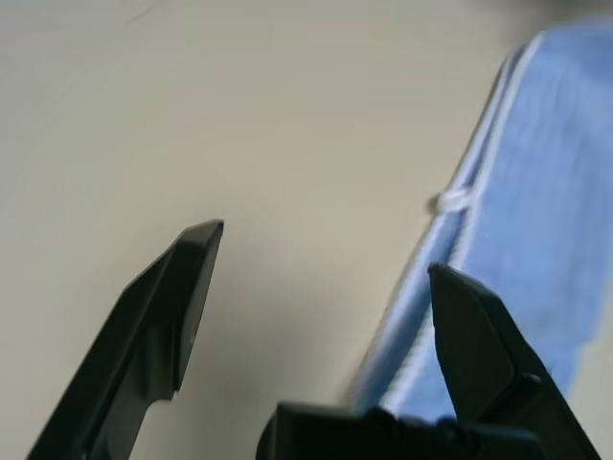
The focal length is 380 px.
1. So which is further, the surface at (559, 35) or the surface at (175, 409)?
surface at (559, 35)
2. Who is nearer to the camera, the surface at (260, 413) or the surface at (575, 69)?
surface at (260, 413)
3. I need to know if the surface at (366, 387) is closer than 70 centimetres to the camera.
Yep
4. What's the distance between the surface at (260, 413) and the surface at (559, 35) in centimetres? Number only.
46.2
5. The surface at (312, 397) — depth in centimetres? Number only.
29.4
